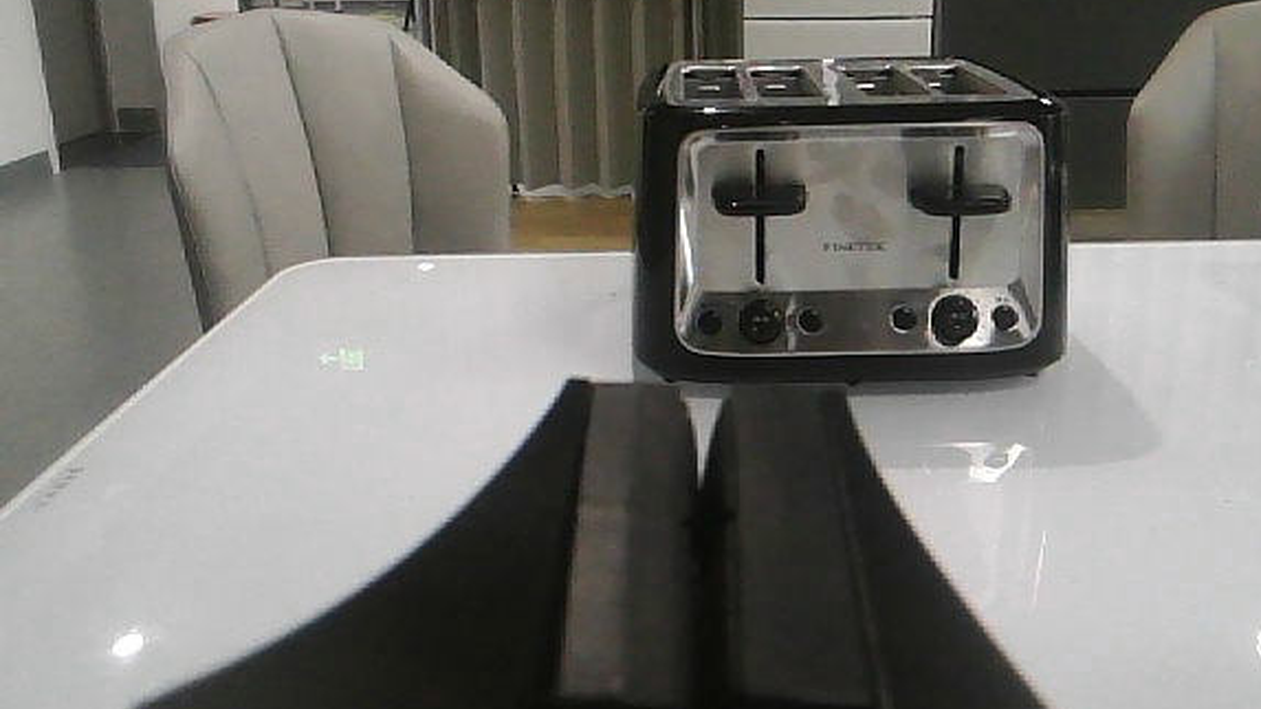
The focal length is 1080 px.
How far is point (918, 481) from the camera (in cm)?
54.5
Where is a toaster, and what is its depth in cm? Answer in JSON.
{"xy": [852, 221], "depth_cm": 63.0}
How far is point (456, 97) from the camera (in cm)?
167.0
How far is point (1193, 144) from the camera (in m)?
1.575
